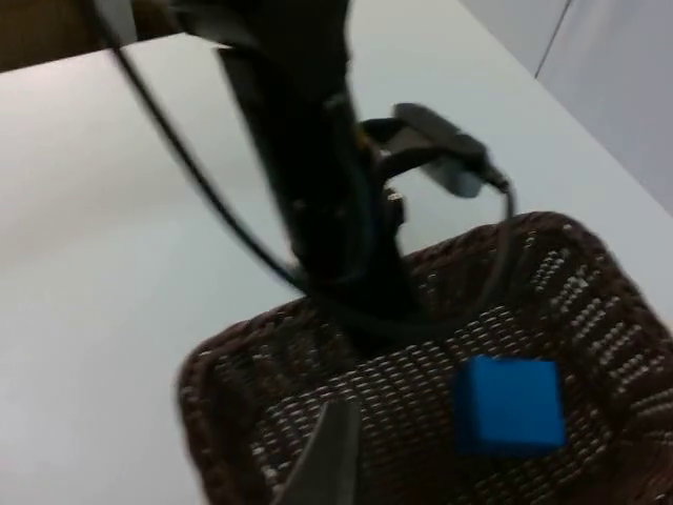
<question>Does a 9.9 centimeters opening suffice to grasp the small blue block across its width?</question>
<answer>Yep.</answer>
<question>Calculate the distance from the wicker at (x=256, y=384) to the small blue block at (x=508, y=415). Give it in cm.</question>
<answer>17.3 centimeters.</answer>
<question>Give the depth of the small blue block relative to the camera. Give it in cm.</question>
<answer>43.0 centimeters.</answer>
